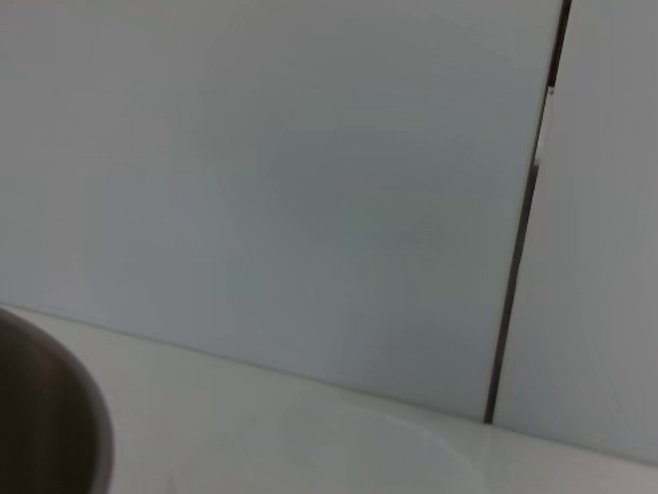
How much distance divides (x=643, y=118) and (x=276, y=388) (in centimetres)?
21.9

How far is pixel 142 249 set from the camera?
0.435 meters

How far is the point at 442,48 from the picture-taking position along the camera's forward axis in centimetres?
36.0

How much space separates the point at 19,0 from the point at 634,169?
11.95 inches

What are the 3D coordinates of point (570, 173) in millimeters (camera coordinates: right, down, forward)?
(109, -33, 363)

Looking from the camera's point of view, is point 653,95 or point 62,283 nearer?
point 653,95

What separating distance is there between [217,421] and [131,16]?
197 mm

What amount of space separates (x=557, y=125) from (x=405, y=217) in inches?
3.24

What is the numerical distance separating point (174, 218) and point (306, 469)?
151 millimetres

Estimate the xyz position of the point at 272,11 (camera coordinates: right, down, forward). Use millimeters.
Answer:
(-26, -109, 376)

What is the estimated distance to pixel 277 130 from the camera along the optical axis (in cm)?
39.4

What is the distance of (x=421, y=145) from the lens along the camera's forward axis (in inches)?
14.85

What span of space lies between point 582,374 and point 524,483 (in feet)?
0.217

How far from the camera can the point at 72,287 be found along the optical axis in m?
0.454

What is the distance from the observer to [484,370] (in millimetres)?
405

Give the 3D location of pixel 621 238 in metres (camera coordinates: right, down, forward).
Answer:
(0.133, -0.004, 0.368)

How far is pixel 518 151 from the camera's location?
0.366 meters

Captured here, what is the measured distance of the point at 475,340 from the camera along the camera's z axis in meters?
0.403

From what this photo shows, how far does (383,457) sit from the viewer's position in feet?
1.204
